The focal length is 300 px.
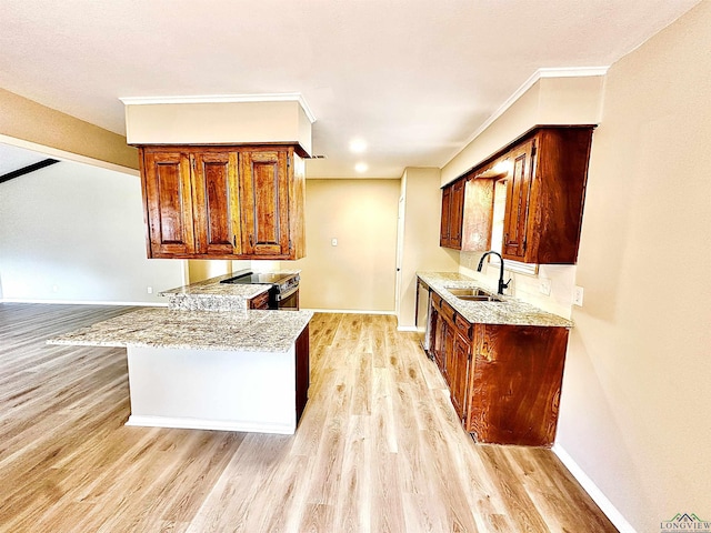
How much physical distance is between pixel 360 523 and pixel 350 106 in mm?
2669

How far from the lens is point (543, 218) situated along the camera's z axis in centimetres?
192

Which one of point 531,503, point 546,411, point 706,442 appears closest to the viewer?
point 706,442

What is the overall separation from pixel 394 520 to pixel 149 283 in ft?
20.1

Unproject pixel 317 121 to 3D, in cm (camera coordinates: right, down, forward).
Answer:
(-34, -128, 262)

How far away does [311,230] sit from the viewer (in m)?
5.49

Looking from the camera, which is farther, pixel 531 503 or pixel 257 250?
pixel 257 250

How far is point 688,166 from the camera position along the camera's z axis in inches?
50.4

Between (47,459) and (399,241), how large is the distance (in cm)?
457

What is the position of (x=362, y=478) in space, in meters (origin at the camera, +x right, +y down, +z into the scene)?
(0.04, 1.31, 1.84)

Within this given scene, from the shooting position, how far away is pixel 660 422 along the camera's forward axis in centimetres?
135

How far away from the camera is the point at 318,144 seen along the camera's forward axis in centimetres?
333

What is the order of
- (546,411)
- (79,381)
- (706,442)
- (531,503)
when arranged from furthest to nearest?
(79,381), (546,411), (531,503), (706,442)

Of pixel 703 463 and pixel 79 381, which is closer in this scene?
pixel 703 463

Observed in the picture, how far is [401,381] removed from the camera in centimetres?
306

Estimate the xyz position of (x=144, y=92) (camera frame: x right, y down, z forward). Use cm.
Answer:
(-152, -125, 215)

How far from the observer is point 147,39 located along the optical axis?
1516mm

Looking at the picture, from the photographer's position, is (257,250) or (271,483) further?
(257,250)

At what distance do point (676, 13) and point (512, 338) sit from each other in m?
1.78

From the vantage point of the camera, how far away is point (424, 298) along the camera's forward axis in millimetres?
4215

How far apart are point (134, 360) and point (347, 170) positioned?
3621 millimetres

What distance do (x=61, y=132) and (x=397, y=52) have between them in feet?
9.60

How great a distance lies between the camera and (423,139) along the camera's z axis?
3.07 meters
